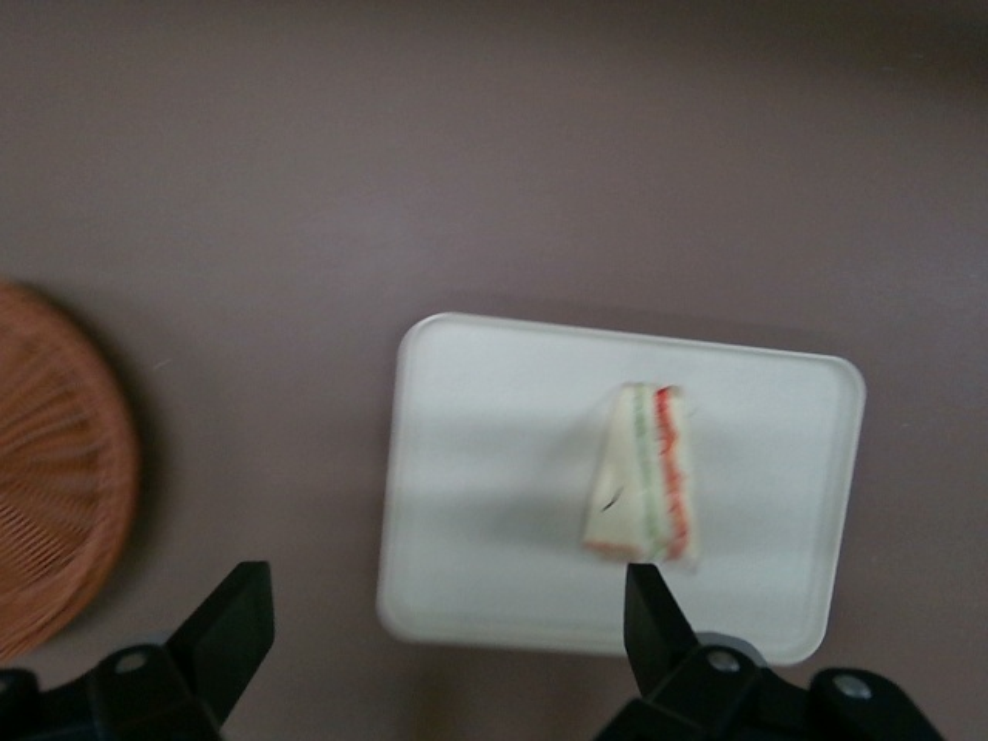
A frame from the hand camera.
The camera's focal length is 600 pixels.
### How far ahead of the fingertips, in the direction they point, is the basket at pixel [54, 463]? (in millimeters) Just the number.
288

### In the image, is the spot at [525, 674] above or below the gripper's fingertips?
below

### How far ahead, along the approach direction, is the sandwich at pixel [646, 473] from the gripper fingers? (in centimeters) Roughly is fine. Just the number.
32

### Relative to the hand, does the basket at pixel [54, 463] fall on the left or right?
left

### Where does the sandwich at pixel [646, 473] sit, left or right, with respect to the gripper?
right

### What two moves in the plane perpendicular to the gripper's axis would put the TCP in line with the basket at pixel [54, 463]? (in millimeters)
326 left / 61 down

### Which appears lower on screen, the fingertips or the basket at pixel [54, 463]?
the fingertips

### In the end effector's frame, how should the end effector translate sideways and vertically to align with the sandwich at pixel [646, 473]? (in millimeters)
135 right / 79 down

